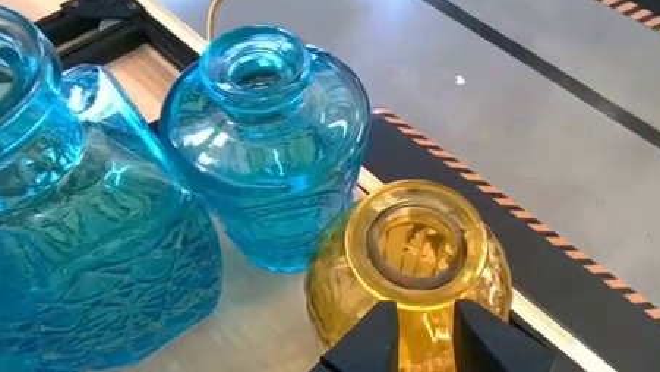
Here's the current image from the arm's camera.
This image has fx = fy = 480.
[request] Lateral offset, tool tip to the yellow vase at pixel (410, 252)? No need to be exact.
[reply] Left 3 millimeters.
[request] How far left or right should I steer the arm to line up with the big teal vase at pixel (69, 252)? No need to be exact.
[reply] Left 88 millimeters.
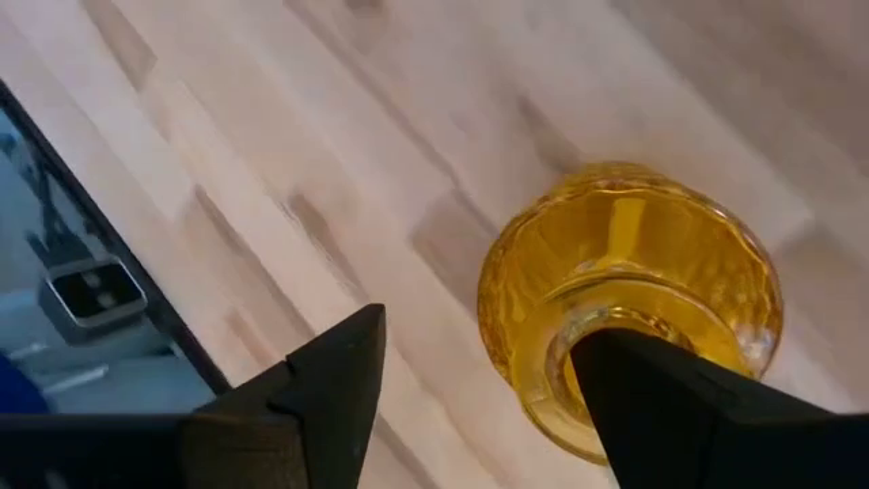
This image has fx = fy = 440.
[request] Lateral offset, tool tip to the yellow vase at pixel (626, 253)? No need to be exact.
[reply] Right 33 millimeters.
